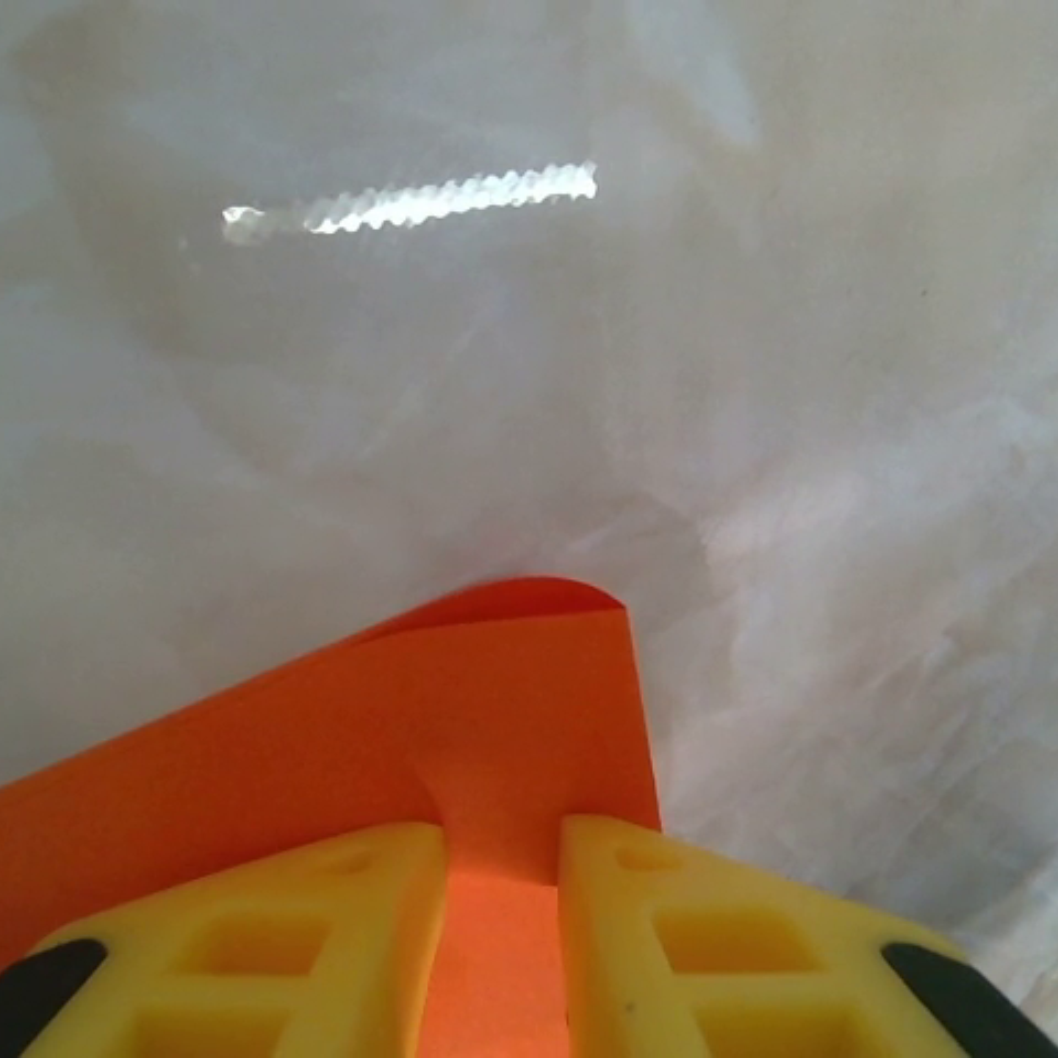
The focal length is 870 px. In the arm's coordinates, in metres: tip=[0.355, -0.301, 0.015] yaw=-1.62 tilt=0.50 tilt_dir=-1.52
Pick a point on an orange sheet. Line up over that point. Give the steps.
Orange sheet: pixel (481, 715)
Where the gripper would land: (491, 853)
Offset right in the image ≈ -0.001 m
Offset up in the image ≈ 0.018 m
Image right, in the arm's axes = (cos(yaw), sin(yaw)) = (cos(-1.62), sin(-1.62)) = (-0.049, -0.999)
Image up, in the arm's axes = (-sin(yaw), cos(yaw)) = (0.999, -0.049)
Move = offset right · image right + offset up · image up = -0.001 · (-0.049, -0.999) + 0.018 · (0.999, -0.049) = (0.018, 0.000) m
New position = tip + move = (0.355, -0.301) + (0.018, 0.000) = (0.373, -0.301) m
Length of the move = √(0.018² + 0.000²) = 0.018 m
Already lined up (within 0.02 m)? 0.018 < 0.02, so yes
